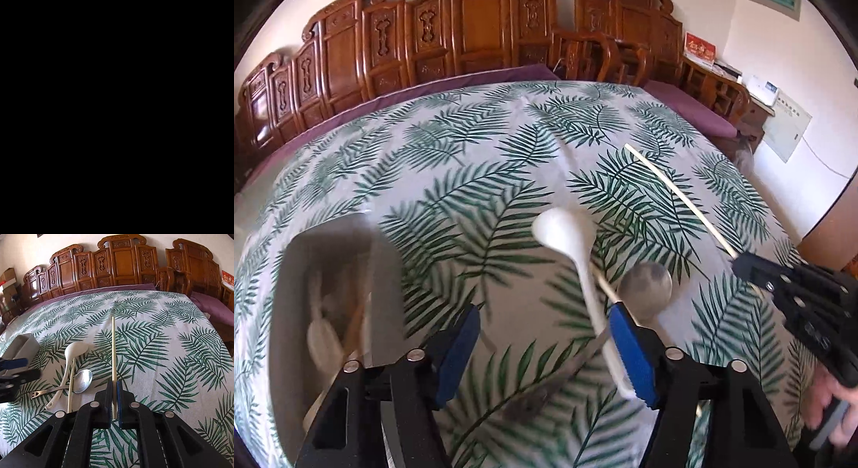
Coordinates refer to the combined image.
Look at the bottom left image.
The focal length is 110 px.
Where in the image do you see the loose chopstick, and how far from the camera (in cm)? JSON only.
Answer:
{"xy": [71, 381], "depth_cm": 18.6}

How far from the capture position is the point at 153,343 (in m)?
0.236

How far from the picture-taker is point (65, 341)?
279 millimetres

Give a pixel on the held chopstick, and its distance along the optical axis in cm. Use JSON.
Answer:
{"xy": [113, 349], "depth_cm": 16.3}

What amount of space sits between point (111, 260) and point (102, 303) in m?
0.908

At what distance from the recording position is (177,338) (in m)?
0.239

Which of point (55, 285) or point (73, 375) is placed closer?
point (73, 375)

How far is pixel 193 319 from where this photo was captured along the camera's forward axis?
0.965ft

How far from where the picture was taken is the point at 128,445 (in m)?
0.110

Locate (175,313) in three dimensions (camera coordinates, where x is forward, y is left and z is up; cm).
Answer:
(32.3, -19.7, 12.9)

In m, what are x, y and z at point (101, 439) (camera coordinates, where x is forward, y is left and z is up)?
(0.120, 0.022, -0.125)

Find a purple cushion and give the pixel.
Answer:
[219, 311]

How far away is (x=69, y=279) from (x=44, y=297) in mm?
525

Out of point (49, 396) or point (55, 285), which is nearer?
point (49, 396)

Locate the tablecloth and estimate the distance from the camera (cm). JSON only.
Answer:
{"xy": [178, 351], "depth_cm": 21.3}

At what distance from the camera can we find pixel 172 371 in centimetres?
18.3

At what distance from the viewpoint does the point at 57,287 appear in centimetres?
116.2

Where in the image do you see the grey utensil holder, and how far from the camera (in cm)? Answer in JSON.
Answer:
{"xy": [27, 346], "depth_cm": 22.8}

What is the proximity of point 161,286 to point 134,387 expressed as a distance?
898 mm

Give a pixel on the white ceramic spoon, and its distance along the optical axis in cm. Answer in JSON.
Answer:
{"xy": [72, 358], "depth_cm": 21.7}

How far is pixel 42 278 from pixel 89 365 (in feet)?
5.739

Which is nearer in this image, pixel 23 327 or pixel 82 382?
pixel 82 382

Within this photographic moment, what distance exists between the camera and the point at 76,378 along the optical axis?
18.9 centimetres
